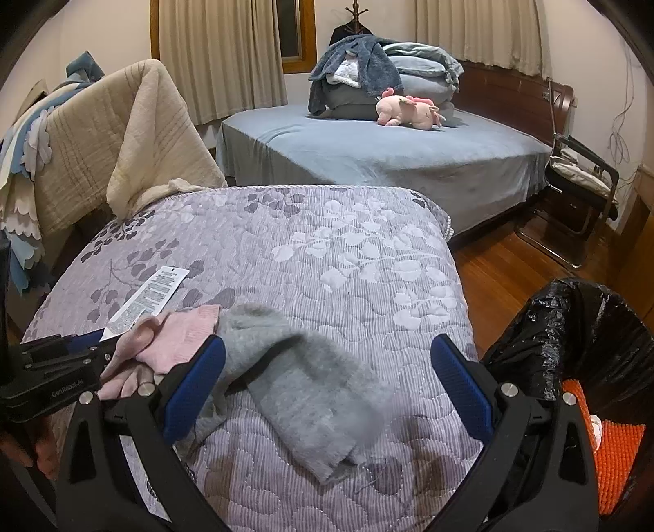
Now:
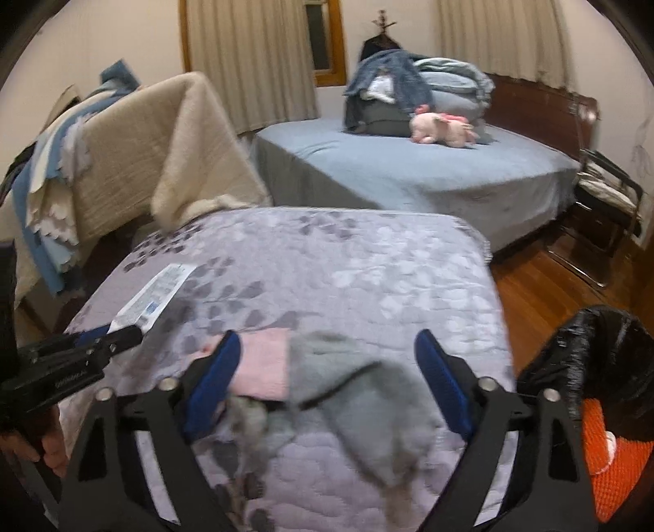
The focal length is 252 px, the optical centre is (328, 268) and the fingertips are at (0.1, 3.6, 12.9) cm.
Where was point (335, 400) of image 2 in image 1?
[260, 381]
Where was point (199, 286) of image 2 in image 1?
[145, 269]
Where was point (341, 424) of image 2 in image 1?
[265, 408]
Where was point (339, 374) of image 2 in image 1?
[255, 349]
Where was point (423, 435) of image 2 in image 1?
[360, 423]
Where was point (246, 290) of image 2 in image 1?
[188, 270]
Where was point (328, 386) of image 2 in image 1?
[244, 363]
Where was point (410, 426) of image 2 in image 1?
[344, 412]
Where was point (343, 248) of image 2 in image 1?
[288, 223]
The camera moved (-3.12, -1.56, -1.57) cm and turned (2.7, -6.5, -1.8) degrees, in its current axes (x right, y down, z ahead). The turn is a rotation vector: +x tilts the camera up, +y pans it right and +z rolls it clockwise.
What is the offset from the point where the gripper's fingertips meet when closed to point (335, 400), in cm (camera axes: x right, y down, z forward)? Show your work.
Match in image 1: (260, 381)
Lens distortion: too large to triangulate
Estimated depth ≈ 14.7 cm
Right of the camera ≈ 0.4 cm
Down from the camera ≈ 8.5 cm
Offset = (right, down, depth) - fingertips = (0.4, 8.5, 14.7) - (0.1, 3.6, 12.9) = (0.3, 4.9, 1.8) cm
Is that point where the fingertips would close? no
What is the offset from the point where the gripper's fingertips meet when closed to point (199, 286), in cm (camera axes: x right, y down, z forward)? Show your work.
Match in image 1: (145, 269)
Lens distortion: too large to triangulate
Estimated depth ≈ 28.2 cm
Right of the camera ≈ -16.0 cm
Down from the camera ≈ 2.2 cm
Offset = (right, down, depth) - fingertips = (-16.0, 2.2, 28.2) - (0.1, 3.6, 12.9) = (-16.1, -1.4, 15.3) cm
Is that point where the fingertips would close? no
